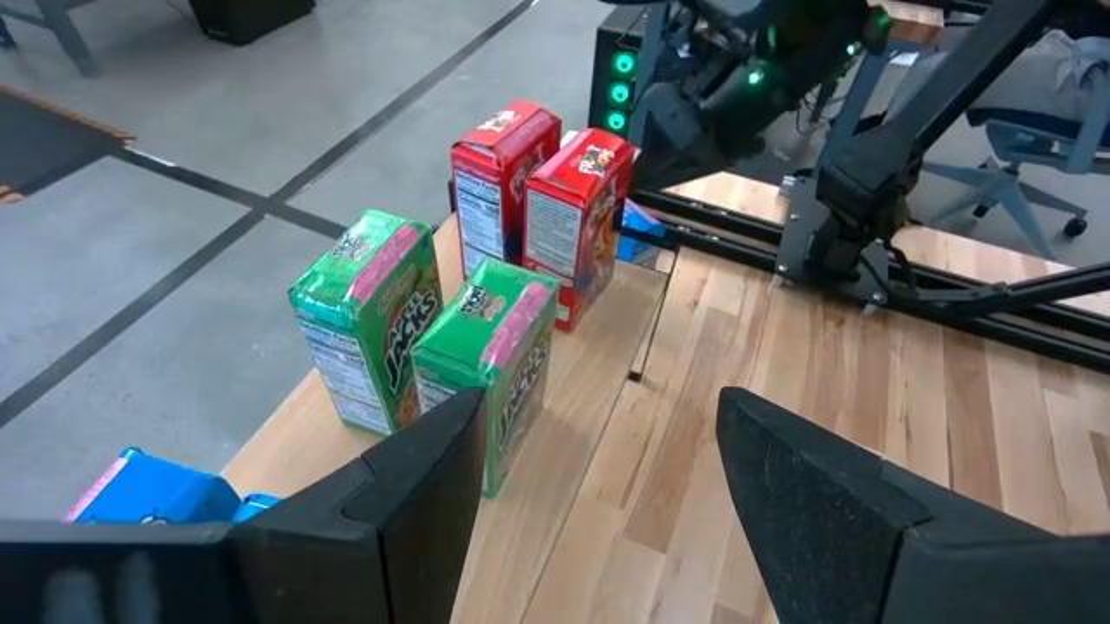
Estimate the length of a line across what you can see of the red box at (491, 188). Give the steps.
Physical size: about 13.0 cm
Opposite edges: (464, 272), (520, 101)
Size in the image = sqrt((520 - 464)^2 + (272 - 101)^2) = 180 px
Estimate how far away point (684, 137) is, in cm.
39.5
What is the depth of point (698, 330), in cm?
62.1
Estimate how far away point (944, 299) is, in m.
0.63
